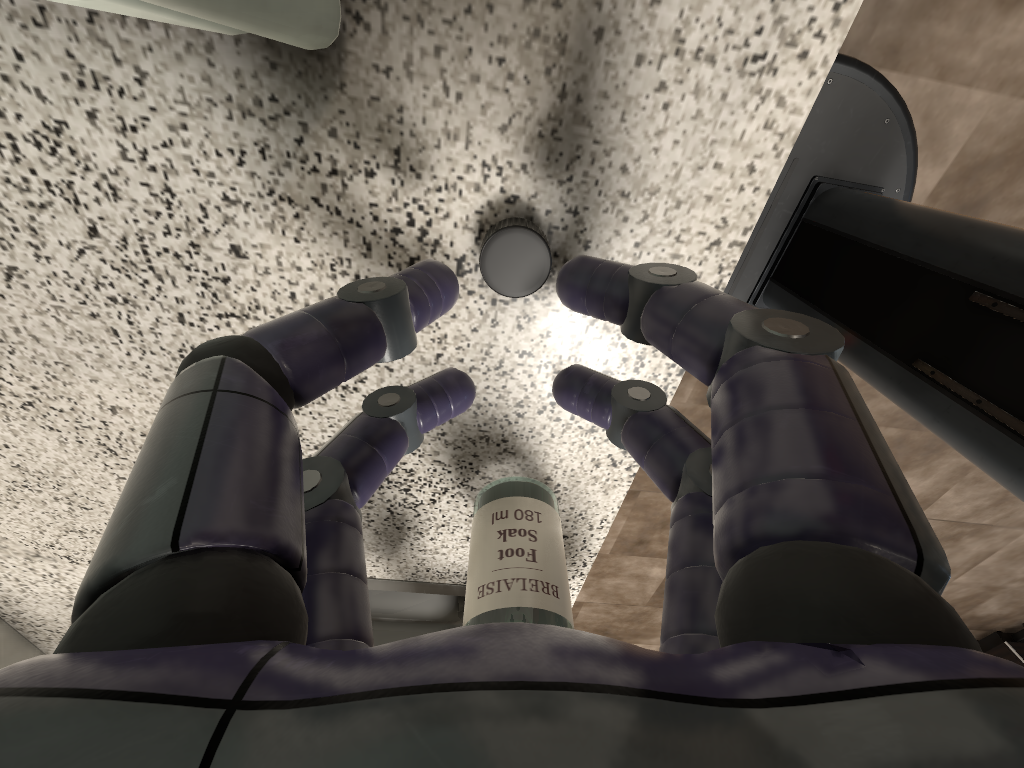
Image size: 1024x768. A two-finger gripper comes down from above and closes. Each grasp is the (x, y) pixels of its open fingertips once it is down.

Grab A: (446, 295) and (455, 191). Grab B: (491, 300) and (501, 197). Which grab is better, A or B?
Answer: B

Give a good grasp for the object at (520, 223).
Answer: [[456, 257], [572, 252]]

